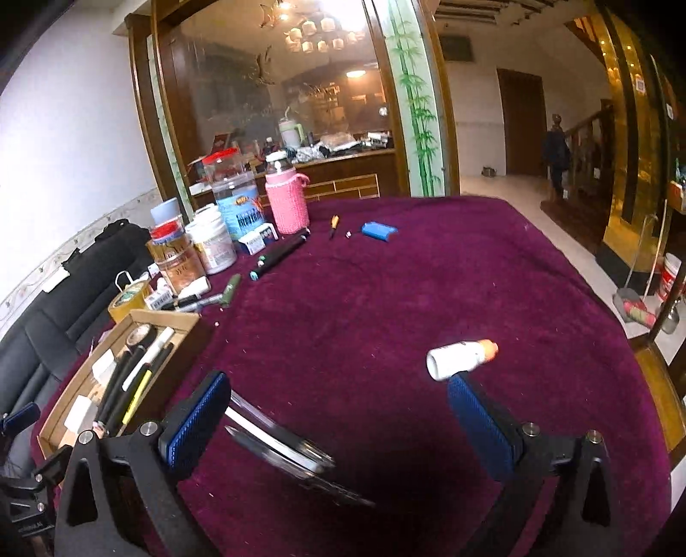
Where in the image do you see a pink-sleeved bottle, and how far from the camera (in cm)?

(286, 202), 52.2 cm

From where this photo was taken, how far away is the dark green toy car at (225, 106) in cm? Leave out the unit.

no dark green toy car in view

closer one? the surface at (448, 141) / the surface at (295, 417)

surface at (295, 417)

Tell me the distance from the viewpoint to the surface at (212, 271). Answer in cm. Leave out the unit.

47.3

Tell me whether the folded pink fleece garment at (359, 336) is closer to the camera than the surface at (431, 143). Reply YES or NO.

not in view

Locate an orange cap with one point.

(489, 350)

